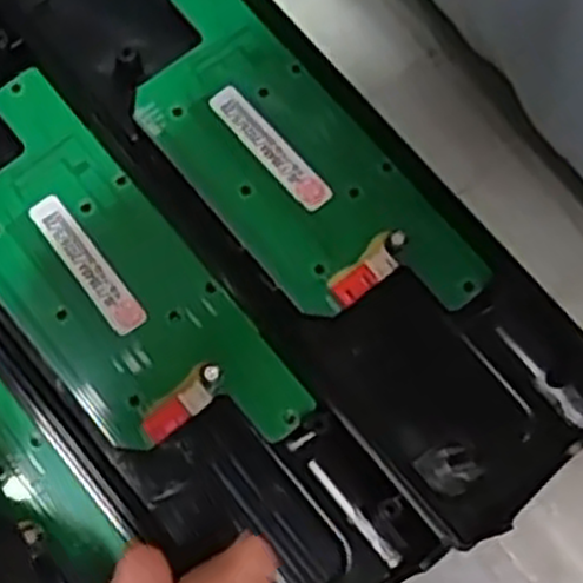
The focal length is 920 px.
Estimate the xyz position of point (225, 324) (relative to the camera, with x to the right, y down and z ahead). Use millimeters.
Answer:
(-20, 10, 272)

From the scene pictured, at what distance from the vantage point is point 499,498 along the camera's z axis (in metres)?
0.28

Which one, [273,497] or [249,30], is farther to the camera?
[249,30]

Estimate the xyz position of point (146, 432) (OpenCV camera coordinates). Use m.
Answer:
(-0.042, 0.041, 0.260)

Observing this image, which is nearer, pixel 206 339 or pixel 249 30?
pixel 206 339

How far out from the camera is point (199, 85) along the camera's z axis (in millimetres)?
293

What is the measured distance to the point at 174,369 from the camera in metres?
0.27

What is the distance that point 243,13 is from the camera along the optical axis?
11.86 inches

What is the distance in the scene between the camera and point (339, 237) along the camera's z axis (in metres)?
0.29

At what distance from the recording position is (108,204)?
0.28 metres

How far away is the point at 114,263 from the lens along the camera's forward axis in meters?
0.28

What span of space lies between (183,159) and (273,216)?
0.111 feet

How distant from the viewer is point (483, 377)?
0.29 metres

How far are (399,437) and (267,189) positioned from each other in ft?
0.28

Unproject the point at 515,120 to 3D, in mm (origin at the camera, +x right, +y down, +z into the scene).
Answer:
(76, -58, 328)

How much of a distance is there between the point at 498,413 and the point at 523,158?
0.09 m

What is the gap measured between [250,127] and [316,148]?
22 millimetres

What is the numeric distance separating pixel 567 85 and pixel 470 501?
124 mm

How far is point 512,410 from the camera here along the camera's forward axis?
288 mm

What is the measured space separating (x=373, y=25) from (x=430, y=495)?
6.25 inches
